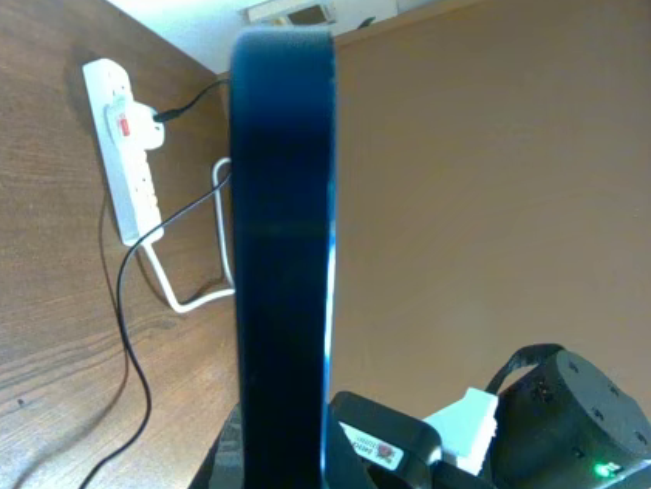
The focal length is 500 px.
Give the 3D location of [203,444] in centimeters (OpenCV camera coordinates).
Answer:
(-15.5, 25.3, 62.1)

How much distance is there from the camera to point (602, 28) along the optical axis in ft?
2.818

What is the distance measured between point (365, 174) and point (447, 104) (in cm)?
18.7

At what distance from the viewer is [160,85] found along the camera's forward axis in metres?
0.715

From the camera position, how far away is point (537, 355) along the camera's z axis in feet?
0.904

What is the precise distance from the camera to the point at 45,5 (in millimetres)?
492

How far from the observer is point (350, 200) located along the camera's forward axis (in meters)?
0.949

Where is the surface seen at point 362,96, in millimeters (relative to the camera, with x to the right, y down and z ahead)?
(66, -272, 936)

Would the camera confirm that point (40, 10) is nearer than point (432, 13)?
Yes

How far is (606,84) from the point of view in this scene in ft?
2.821

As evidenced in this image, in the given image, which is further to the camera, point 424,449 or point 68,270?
point 68,270

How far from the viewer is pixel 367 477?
0.065 m

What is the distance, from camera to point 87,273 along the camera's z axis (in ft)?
1.536

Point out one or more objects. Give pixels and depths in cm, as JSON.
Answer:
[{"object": "phone", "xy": [285, 249], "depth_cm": 5.6}]

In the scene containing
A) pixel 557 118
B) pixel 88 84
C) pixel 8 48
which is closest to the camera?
pixel 8 48

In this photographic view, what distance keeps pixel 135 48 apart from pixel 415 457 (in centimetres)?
66.5

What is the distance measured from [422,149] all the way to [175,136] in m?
0.438

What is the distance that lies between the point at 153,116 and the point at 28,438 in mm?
344
